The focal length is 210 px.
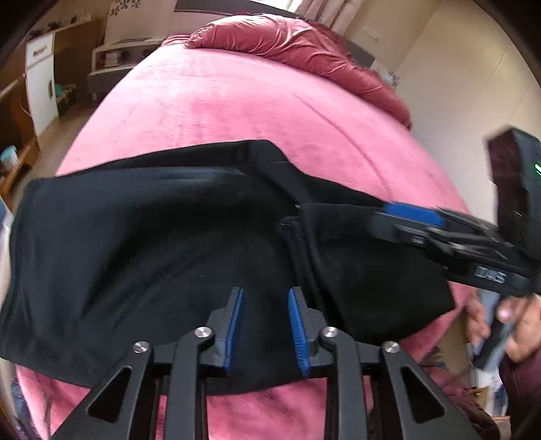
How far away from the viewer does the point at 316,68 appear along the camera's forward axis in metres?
0.83

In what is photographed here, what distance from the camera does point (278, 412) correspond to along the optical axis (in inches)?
5.27

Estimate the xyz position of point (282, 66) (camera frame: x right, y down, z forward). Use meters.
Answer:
(0.074, -0.784, 0.735)

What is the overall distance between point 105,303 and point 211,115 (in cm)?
31.9

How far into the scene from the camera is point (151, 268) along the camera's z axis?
0.15 meters

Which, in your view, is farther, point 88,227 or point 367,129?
point 367,129

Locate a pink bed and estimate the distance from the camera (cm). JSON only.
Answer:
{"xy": [237, 108], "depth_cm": 34.2}

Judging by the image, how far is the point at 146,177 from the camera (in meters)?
0.17

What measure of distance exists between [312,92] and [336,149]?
1.262 ft

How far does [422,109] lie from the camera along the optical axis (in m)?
1.43

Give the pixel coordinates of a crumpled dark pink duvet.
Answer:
(304,51)

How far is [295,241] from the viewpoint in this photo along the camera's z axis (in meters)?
0.20

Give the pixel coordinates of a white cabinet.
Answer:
(41, 81)

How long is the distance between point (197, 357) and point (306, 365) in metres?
0.04

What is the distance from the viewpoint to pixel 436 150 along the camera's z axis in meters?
1.39

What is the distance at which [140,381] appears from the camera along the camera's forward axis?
0.05 metres

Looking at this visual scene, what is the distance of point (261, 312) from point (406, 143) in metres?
1.10

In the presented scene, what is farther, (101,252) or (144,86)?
(144,86)

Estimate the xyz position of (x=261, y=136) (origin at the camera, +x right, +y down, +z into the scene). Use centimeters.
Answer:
(-0.8, -15.9, 30.8)

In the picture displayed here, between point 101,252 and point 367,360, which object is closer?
point 367,360
